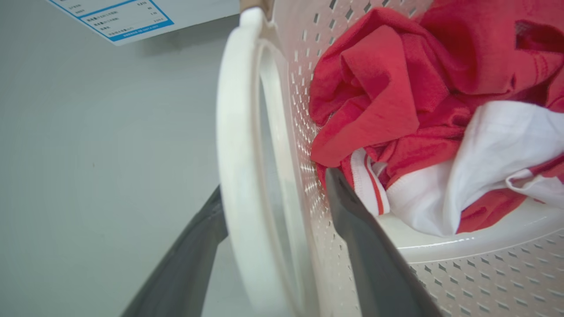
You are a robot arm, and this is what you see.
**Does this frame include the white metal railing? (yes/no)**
no

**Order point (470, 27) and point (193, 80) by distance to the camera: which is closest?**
point (470, 27)

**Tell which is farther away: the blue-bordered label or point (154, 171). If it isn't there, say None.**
point (154, 171)

